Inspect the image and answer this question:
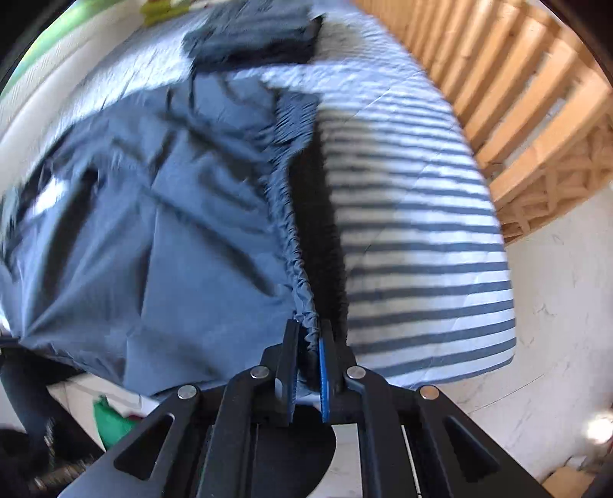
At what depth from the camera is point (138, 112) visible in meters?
0.23

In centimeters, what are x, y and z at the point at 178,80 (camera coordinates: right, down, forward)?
(-20.2, -29.0, 24.8)

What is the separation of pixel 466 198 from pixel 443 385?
0.601ft

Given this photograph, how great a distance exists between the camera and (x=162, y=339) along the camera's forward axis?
0.511 feet

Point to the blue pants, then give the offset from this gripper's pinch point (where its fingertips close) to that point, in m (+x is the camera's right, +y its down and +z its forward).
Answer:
[161,229], offset (-0.126, -0.066, 0.047)

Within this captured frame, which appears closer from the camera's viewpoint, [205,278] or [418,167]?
[205,278]

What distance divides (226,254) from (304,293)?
83 mm

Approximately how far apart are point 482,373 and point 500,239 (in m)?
0.14

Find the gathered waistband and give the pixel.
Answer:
[295,245]

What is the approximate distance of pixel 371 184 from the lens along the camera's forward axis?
0.658 ft

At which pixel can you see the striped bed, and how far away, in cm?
(422,238), 18.9 cm

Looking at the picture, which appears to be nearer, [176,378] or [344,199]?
[176,378]

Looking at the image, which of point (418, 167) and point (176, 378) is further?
point (418, 167)

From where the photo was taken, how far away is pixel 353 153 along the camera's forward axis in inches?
8.19

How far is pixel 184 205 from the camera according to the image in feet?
0.58

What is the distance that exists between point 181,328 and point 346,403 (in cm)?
14.6

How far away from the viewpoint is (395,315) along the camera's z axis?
17.3 cm

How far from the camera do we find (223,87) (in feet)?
0.72

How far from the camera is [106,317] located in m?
0.16

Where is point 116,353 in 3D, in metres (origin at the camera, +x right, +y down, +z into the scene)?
(-0.169, 0.079, 0.150)
